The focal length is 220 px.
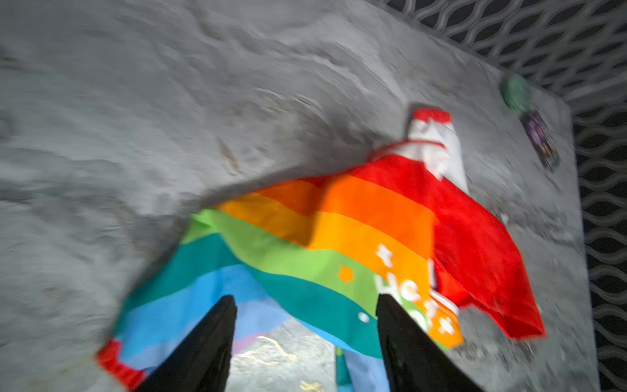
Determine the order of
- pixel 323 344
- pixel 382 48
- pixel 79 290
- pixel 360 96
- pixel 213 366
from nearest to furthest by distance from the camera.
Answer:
pixel 213 366 → pixel 79 290 → pixel 323 344 → pixel 360 96 → pixel 382 48

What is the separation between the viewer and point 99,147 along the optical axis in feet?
0.727

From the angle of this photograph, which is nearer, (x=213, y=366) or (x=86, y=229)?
(x=213, y=366)

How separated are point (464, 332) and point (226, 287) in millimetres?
390

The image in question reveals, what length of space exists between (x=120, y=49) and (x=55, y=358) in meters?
0.286

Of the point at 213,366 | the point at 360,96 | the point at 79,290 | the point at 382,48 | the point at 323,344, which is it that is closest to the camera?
the point at 213,366

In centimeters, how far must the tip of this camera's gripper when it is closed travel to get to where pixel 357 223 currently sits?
12.9

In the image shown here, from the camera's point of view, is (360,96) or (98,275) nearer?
(98,275)

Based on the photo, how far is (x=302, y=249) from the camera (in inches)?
8.24

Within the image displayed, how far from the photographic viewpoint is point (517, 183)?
0.460 m

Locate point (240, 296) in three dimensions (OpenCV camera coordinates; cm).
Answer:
(-6.7, 10.3, 21.6)

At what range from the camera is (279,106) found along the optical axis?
11.62 inches

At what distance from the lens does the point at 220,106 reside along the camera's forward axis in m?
0.268

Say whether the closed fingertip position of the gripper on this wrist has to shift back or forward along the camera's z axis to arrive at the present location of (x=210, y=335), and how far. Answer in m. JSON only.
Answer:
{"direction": "back", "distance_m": 0.024}

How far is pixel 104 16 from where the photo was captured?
23.7cm

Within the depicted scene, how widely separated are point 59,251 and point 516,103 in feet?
2.493

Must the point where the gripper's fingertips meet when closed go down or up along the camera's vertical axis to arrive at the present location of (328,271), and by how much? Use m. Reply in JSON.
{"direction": "down", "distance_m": 0.032}

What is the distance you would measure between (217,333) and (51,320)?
0.242m

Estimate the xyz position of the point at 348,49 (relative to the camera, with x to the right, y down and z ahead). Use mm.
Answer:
(63, -200, 347)

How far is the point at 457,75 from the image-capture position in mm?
435

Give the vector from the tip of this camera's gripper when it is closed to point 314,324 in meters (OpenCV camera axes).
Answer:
(0.007, 0.078, 0.121)

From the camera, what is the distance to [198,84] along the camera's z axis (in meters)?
0.263

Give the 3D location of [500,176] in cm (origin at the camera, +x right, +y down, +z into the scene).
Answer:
(38.9, -1.6, 44.3)

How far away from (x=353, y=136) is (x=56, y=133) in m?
0.336

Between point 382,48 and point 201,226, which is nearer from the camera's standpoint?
point 201,226

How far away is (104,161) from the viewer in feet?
0.728

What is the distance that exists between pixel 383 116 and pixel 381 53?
0.344 feet
